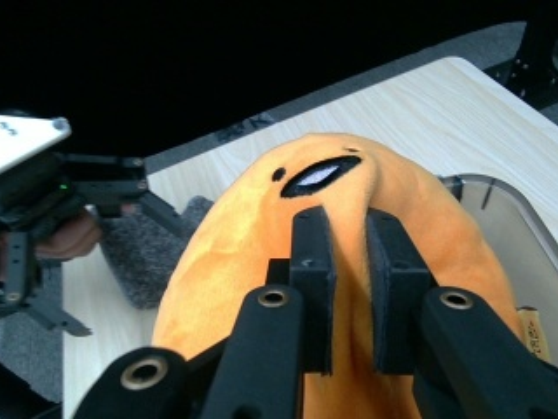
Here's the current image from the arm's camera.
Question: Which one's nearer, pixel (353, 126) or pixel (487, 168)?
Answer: Pixel (487, 168).

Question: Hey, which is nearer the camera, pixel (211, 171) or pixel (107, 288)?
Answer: Pixel (107, 288).

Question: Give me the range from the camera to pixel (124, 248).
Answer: 36.6 centimeters.

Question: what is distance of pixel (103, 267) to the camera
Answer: 44.1 centimeters.

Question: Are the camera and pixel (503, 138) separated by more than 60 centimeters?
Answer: No.

